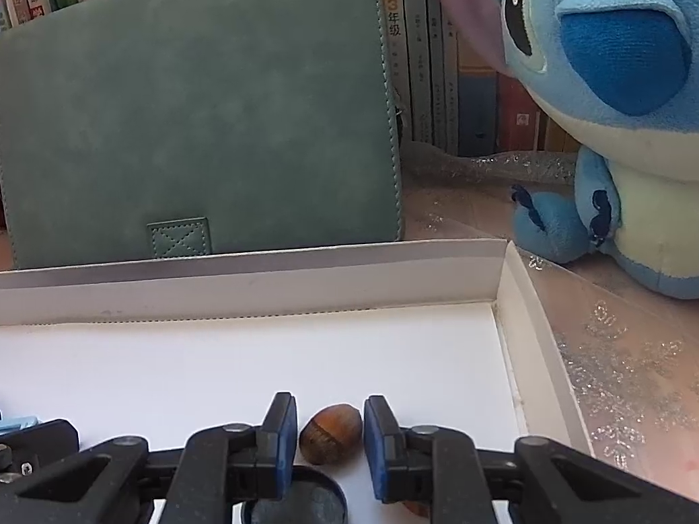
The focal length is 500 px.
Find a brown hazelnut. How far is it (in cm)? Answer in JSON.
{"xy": [331, 433], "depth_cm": 15.6}
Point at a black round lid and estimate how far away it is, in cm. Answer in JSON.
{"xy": [295, 509], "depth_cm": 14.6}
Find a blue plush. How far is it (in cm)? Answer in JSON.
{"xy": [671, 105], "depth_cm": 12.5}
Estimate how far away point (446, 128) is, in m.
0.287
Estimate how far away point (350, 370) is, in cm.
18.9
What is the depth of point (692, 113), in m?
0.123
